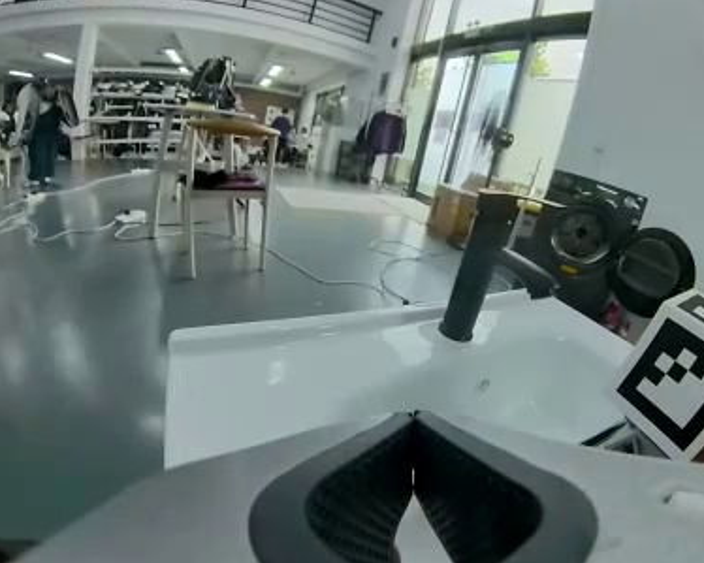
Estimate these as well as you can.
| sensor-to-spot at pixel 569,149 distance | 1.87 meters |
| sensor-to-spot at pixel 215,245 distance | 1.63 meters |
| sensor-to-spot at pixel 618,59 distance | 1.29 meters |
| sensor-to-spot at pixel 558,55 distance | 1.96 meters |
